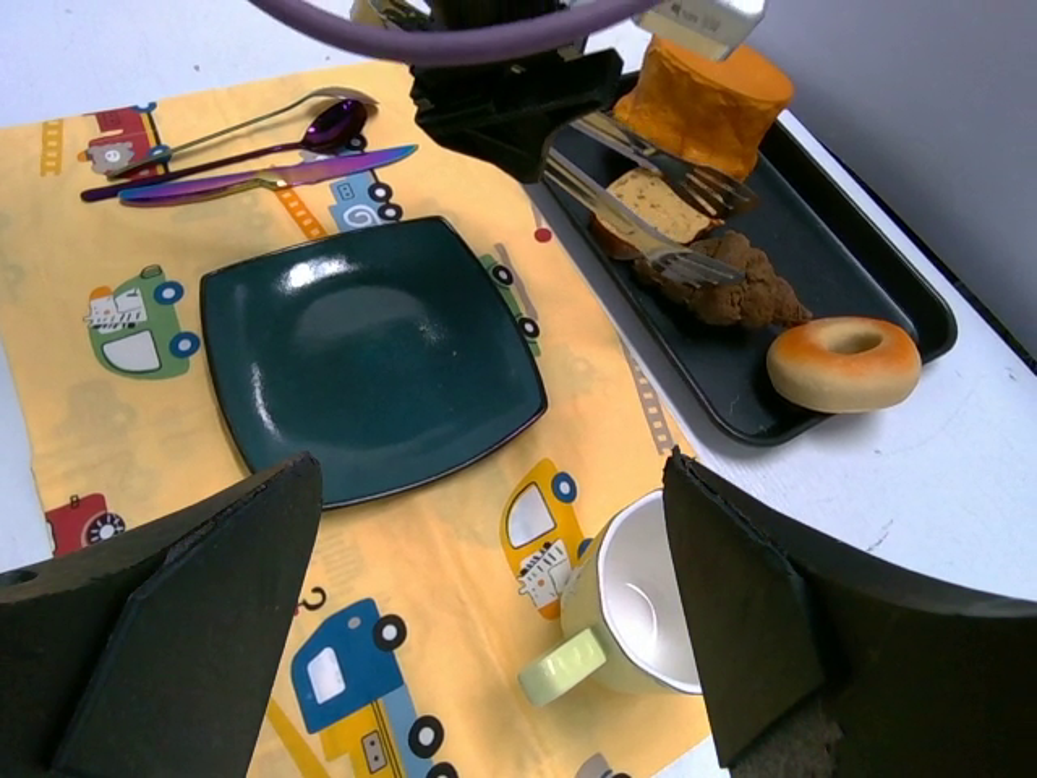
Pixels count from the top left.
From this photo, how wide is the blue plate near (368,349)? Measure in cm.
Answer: approx. 18.6 centimetres
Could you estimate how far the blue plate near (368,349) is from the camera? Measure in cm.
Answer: approx. 39.7 centimetres
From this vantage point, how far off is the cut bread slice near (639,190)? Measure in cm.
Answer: approx. 49.0 centimetres
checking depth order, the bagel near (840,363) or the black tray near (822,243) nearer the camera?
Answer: the bagel
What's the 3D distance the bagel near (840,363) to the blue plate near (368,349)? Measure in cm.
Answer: approx. 30.0 centimetres
